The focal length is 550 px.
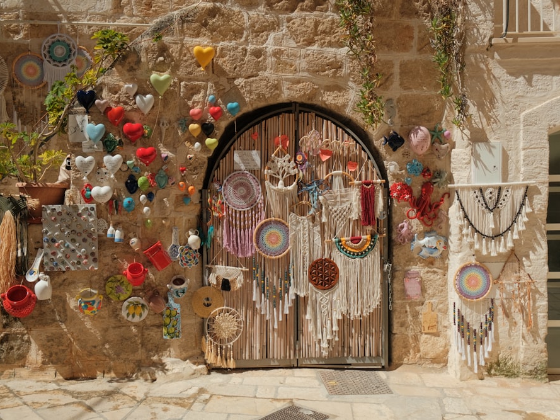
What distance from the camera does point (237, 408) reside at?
12.6 ft

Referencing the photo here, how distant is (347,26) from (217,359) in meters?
2.90

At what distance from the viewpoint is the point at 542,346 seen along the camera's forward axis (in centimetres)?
440

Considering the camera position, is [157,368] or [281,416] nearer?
[281,416]

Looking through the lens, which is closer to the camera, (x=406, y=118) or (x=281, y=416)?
(x=281, y=416)

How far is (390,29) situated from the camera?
4409 millimetres

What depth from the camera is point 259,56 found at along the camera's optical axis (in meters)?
4.37

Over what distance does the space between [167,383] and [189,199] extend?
1.45m

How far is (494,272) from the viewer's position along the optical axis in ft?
14.5

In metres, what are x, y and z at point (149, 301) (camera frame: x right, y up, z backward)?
(-1.03, -0.72, -4.36)

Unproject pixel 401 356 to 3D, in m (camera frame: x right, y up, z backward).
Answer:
(1.03, -1.24, -4.62)

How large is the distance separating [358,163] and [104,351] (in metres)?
2.56

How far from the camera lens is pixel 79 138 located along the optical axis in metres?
4.27

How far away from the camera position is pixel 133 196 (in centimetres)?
434

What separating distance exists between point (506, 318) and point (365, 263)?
1.22 metres

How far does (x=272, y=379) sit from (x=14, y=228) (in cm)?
232

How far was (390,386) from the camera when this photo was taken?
169 inches

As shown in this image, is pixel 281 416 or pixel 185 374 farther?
pixel 185 374

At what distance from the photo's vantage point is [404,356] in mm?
4620

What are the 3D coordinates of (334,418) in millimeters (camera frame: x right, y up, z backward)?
(368, -1416, -3708)

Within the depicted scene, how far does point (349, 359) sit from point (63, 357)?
91.4 inches
